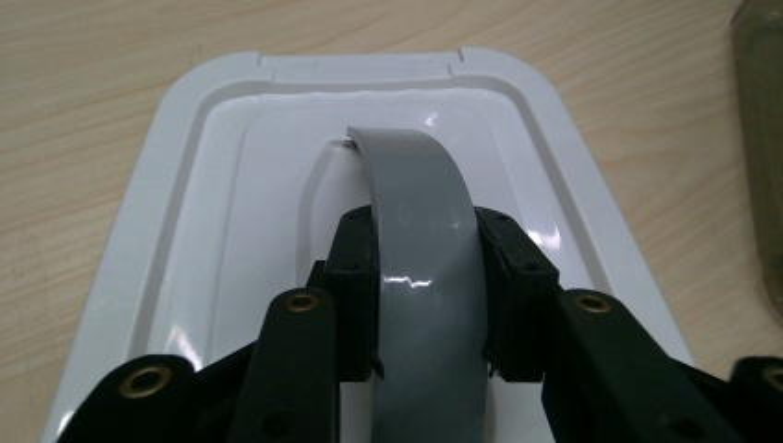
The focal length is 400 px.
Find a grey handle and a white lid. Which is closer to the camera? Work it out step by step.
Grey handle: pixel (420, 250), depth ≈ 8.9 cm
White lid: pixel (229, 185), depth ≈ 15.8 cm
Comparison: 8.9 < 15.8
Closer: grey handle
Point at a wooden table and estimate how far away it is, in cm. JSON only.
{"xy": [91, 74], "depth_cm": 18.4}
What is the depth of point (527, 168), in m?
0.165
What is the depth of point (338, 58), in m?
0.185
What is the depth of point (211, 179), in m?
0.157
